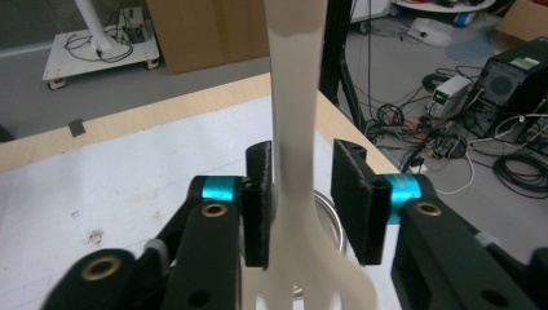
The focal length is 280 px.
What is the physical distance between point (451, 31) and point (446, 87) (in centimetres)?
115.3

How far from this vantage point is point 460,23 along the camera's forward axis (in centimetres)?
226.0

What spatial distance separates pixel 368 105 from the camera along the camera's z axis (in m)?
1.578

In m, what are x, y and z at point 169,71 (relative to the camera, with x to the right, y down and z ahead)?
(-0.656, -0.523, 1.770)

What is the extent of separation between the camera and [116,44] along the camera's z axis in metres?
1.879

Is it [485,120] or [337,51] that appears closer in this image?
[337,51]

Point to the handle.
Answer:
[294, 97]

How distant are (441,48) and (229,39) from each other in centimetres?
151.9

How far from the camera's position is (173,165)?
0.412 m

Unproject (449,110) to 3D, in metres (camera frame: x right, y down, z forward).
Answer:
(0.894, -0.224, 1.425)

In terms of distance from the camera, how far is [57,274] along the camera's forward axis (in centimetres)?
30.5

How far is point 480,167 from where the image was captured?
1254mm

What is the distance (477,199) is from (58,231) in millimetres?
1362

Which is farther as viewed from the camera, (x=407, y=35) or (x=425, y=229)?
(x=407, y=35)

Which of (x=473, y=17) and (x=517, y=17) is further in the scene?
(x=473, y=17)

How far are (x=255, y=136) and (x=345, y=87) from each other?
1.012 m

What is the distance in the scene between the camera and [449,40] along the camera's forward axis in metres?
2.098

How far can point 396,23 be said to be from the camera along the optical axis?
232.0cm
